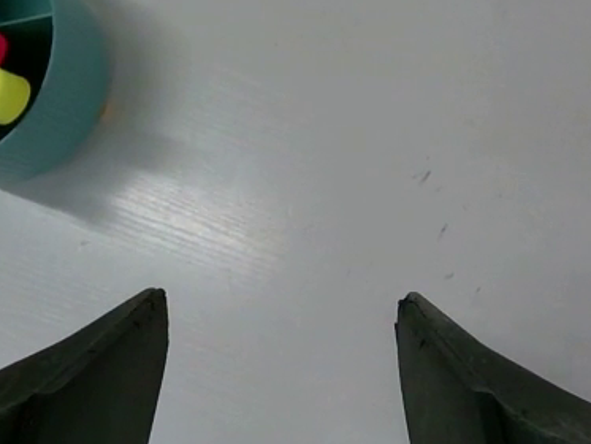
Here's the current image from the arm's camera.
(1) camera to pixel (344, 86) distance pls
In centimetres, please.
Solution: Close to 41.1 centimetres.
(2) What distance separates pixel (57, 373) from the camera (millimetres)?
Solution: That's 94 millimetres.
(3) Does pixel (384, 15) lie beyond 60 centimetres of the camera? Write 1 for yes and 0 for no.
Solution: 0
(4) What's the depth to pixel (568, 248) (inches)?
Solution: 15.3 inches from the camera.
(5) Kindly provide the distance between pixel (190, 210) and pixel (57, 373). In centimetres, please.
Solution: I get 32.7 centimetres.
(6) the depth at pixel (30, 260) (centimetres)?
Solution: That's 42.8 centimetres.
